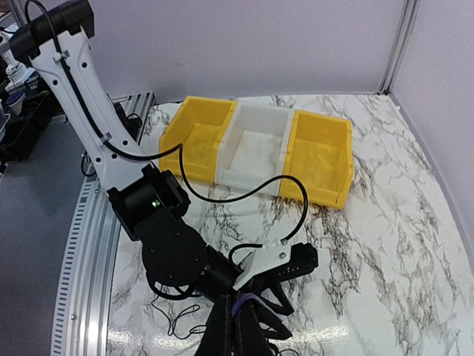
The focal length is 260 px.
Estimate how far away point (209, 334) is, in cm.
6.7
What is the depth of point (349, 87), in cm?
70.7
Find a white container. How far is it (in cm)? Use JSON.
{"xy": [252, 147], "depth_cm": 55.0}
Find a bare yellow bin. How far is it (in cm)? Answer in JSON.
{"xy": [318, 159], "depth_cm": 52.0}
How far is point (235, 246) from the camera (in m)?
0.402
